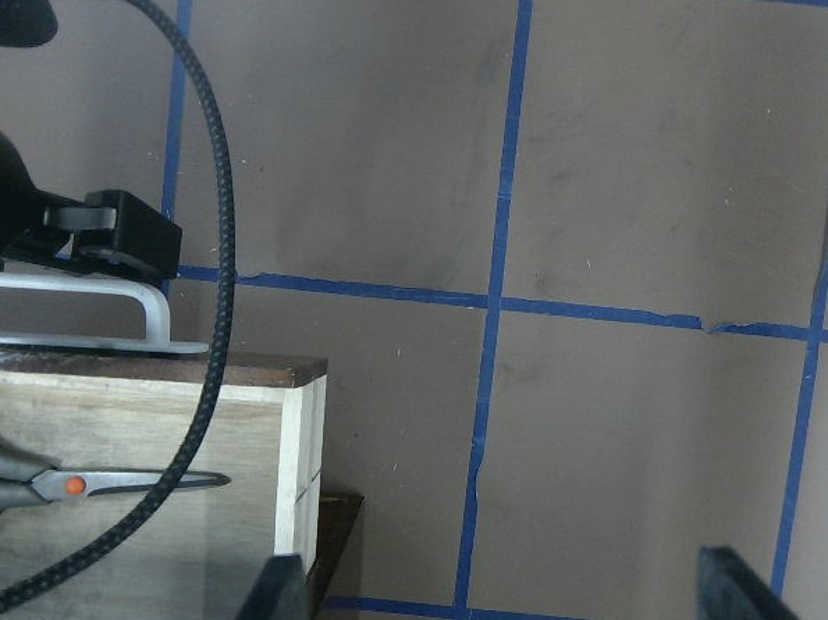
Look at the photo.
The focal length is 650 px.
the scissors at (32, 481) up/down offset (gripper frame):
down by 4.1 centimeters
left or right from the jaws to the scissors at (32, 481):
left
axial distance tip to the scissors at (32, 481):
17.4 centimeters
